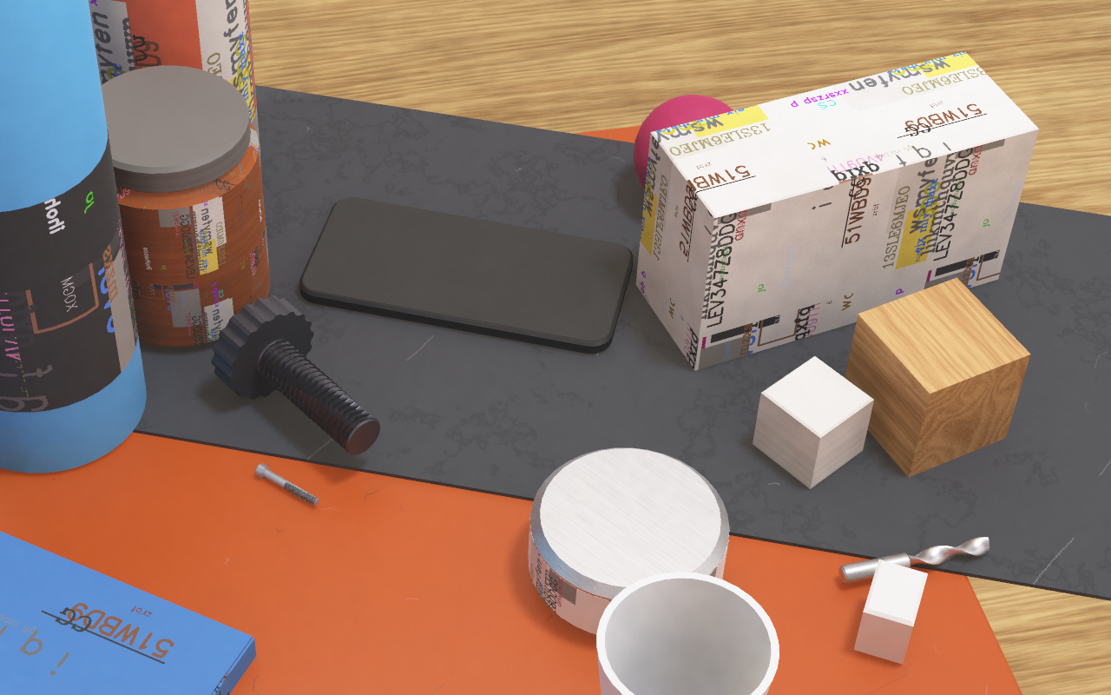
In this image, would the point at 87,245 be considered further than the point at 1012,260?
No

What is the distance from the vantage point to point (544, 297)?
3.217 feet

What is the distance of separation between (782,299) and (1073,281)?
0.556ft

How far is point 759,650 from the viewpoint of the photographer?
0.75 meters

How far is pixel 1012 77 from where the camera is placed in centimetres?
221.2

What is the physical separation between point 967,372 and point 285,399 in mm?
313

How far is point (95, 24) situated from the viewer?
94.0 cm

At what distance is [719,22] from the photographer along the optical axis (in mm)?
2263

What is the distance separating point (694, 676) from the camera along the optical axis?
791 mm

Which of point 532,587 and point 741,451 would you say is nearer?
point 532,587

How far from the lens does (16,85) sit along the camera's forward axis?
75.2 centimetres

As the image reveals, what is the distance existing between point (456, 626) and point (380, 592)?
0.04 meters

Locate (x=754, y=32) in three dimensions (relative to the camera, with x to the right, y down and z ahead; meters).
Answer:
(0.224, -0.354, 2.252)

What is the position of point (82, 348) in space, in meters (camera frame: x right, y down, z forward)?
(-0.203, 0.001, 0.857)

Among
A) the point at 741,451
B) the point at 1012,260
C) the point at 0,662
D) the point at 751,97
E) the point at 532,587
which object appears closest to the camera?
the point at 0,662

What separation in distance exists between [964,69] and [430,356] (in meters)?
0.29

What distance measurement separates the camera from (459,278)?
98.8cm
